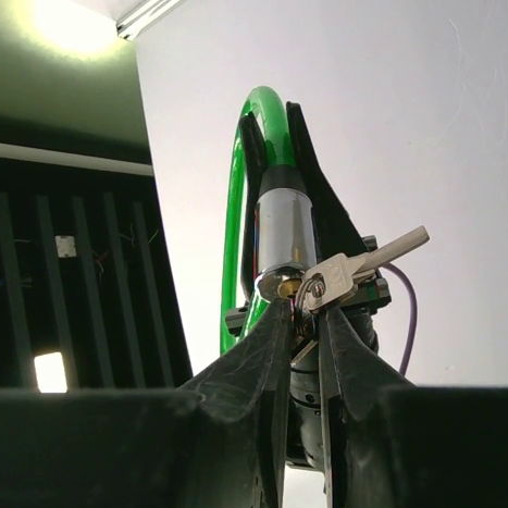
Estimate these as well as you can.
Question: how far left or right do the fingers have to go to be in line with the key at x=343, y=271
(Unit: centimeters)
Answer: It's 1.1 cm right.

